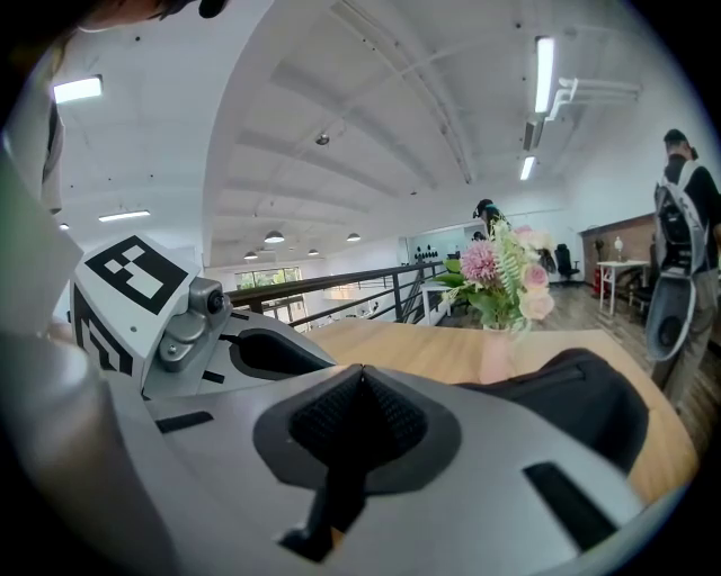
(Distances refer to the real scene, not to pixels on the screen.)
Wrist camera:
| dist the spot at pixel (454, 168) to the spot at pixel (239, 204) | 6.29 m |
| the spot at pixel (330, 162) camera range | 3.58 m |
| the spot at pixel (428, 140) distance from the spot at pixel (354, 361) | 4.38 m |
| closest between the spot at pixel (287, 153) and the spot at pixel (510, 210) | the spot at pixel (287, 153) |
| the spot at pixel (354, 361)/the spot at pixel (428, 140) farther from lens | the spot at pixel (428, 140) |
